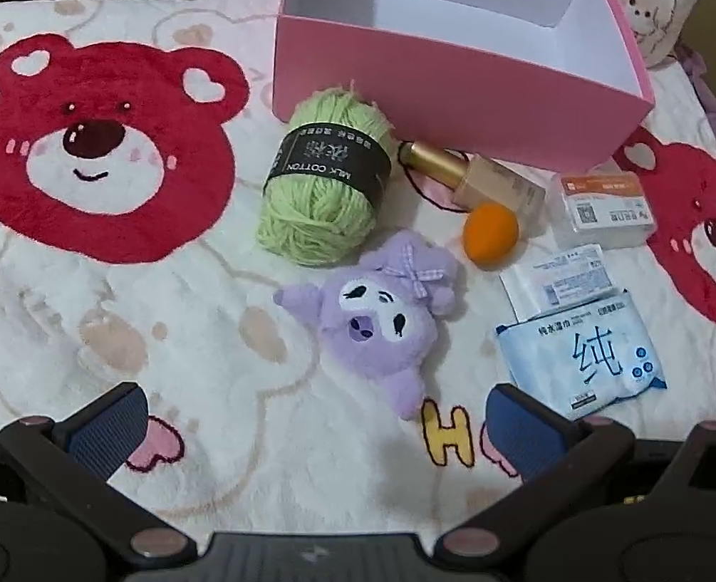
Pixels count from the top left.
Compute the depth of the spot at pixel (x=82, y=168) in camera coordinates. About 349 millimeters.
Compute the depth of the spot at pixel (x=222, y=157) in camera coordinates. About 377 millimeters.
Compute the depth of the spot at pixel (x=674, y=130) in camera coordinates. About 484 millimeters.
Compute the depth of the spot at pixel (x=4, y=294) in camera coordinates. About 293 millimeters.
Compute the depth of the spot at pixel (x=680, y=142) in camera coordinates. About 477 millimeters.
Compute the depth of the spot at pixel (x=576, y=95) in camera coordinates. About 323 millimeters.
